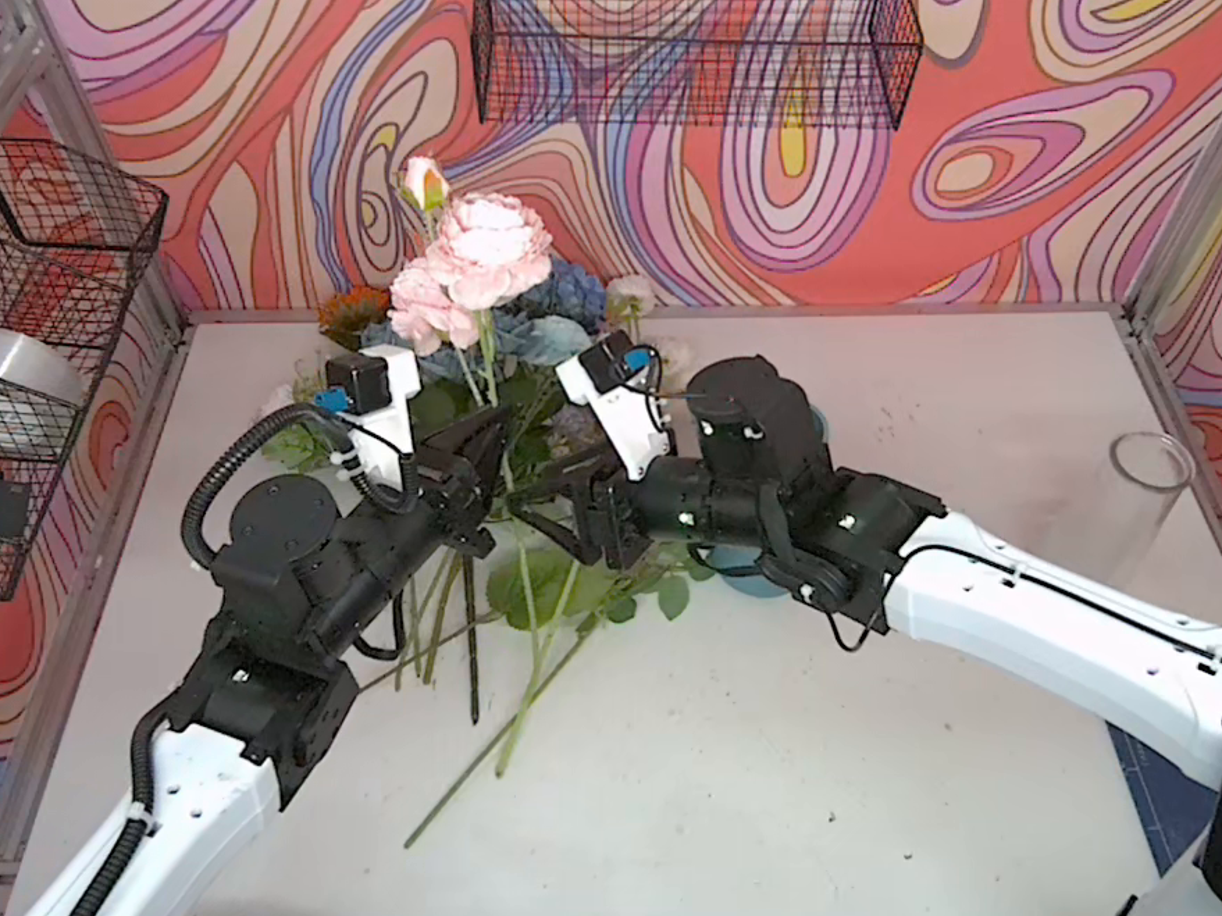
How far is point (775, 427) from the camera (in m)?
0.572
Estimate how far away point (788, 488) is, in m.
0.598
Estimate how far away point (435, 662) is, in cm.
94.7
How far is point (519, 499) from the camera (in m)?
0.712
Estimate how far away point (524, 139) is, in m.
1.107
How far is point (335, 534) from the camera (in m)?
0.548
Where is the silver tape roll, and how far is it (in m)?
(24, 394), 0.712 m
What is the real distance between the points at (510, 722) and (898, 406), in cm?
56.3
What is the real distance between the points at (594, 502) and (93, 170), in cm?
53.1
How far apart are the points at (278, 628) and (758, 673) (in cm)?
51.6
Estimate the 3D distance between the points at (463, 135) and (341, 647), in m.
0.662
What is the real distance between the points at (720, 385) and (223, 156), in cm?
74.8
